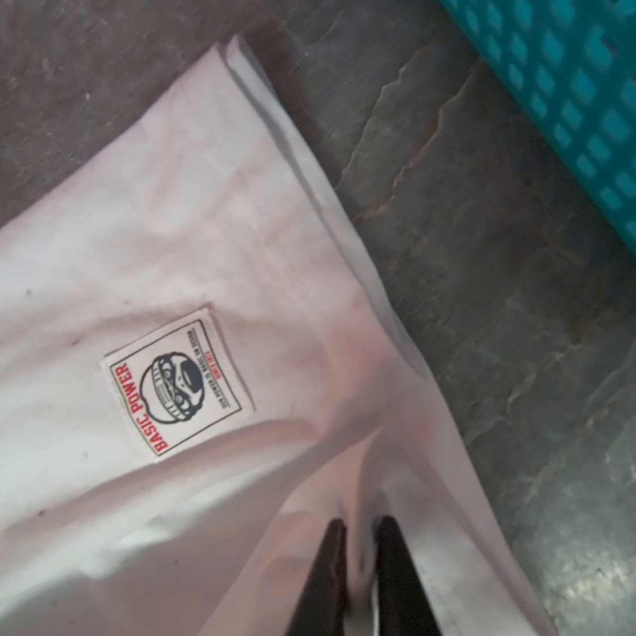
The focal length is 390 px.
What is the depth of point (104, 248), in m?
0.14
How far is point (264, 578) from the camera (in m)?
0.12
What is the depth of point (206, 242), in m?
0.13
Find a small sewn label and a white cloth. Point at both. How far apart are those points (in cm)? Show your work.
Small sewn label: at (174, 378), depth ≈ 12.9 cm
White cloth: at (15, 547), depth ≈ 13.4 cm
Difference in the image plane ≈ 8.1 cm
Depth difference = 13.4 − 12.9 = 0.5 cm
Total distance = √(difference in the image plane² + depth difference²) = √(8.1² + 0.5²) = 8.1 cm
